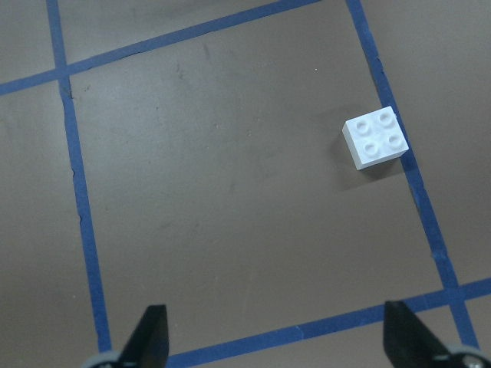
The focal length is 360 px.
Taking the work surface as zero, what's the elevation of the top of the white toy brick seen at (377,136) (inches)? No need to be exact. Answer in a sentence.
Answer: Measured up from the work surface, the highest point of the white toy brick seen at (377,136) is at 1 inch.
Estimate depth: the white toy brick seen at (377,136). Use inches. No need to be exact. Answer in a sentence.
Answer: The distance between the camera and the white toy brick seen at (377,136) comes out to 9 inches.
